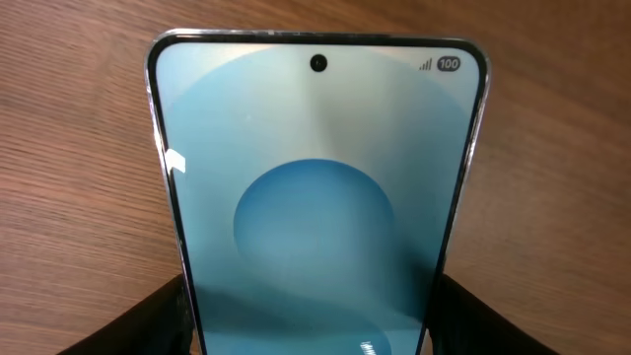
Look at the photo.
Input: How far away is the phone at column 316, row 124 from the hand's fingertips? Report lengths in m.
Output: Roughly 0.052 m
